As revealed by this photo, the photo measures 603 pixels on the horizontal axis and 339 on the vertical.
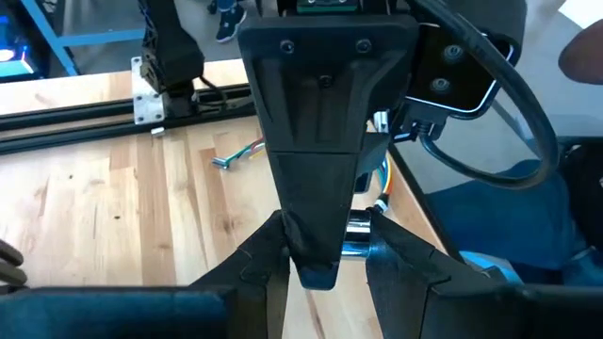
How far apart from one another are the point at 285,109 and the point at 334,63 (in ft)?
0.070

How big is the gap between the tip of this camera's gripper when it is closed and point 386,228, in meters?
0.025

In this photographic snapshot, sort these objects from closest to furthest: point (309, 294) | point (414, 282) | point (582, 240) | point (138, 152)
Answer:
1. point (414, 282)
2. point (309, 294)
3. point (138, 152)
4. point (582, 240)

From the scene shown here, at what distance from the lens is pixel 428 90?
0.495 ft

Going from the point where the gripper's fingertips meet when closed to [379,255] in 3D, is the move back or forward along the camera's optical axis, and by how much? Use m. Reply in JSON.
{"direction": "back", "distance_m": 0.024}

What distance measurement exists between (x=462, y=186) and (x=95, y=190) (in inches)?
33.86

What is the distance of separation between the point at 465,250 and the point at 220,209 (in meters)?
0.661

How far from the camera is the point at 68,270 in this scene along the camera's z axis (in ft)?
1.345

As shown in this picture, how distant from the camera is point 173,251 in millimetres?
440

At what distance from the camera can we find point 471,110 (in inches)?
5.93

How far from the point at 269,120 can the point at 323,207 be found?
0.107ft

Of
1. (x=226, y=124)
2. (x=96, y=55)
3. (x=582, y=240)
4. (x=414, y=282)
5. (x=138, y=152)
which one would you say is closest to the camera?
(x=414, y=282)

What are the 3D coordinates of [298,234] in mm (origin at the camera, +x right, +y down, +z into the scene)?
(-2, 19, 90)

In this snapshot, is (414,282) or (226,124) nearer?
(414,282)

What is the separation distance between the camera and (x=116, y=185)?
0.488 m

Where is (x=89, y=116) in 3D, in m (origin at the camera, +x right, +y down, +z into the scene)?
(-0.385, -0.100, 0.543)

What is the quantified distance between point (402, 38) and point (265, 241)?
0.234 ft

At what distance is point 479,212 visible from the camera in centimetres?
78.3

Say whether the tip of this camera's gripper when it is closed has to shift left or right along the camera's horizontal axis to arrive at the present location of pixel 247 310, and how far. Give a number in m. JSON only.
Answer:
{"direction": "left", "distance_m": 0.018}

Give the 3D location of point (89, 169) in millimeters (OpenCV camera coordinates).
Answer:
(-354, -5, 499)

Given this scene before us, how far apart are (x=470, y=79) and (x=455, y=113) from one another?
0.021 m

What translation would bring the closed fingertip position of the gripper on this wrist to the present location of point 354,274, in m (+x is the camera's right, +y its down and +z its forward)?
(0.066, 0.132, 0.340)

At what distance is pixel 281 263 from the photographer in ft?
0.234

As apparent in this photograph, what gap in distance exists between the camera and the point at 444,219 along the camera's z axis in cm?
79.8

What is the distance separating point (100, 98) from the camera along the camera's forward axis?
57.9cm

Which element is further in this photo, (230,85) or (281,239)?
(230,85)

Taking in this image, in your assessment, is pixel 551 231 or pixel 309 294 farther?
pixel 551 231
